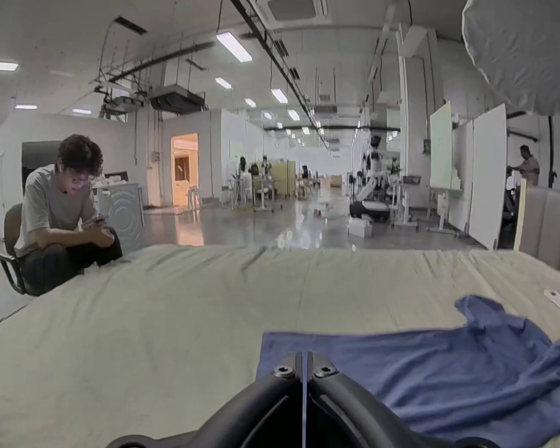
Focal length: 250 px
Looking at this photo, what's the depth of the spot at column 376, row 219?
399.7 cm
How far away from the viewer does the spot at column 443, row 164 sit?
341.0 cm
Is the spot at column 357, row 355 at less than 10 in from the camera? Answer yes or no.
no
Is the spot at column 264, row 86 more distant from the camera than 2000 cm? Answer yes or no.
no
